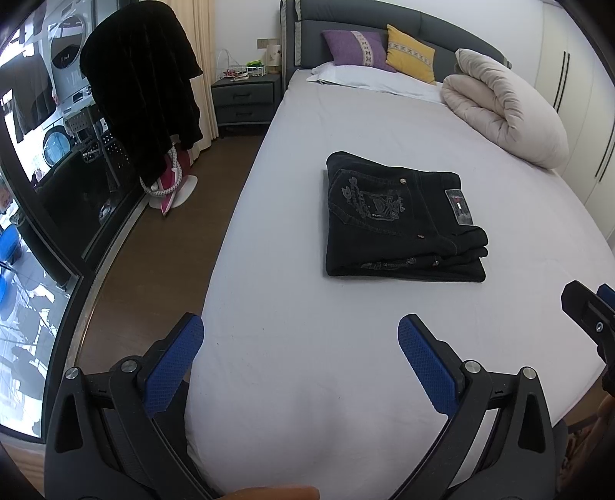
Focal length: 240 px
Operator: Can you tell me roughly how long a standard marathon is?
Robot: A standard marathon is about 42.2 kilometres long.
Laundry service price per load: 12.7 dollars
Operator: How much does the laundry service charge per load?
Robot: The laundry service charges 12.7 dollars per load.
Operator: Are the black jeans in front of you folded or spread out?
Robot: Folded
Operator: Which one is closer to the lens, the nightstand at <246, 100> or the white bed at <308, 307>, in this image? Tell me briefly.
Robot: That would be the white bed.
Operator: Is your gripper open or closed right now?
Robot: Your gripper is open.
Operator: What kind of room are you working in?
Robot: You are working in a bedroom.
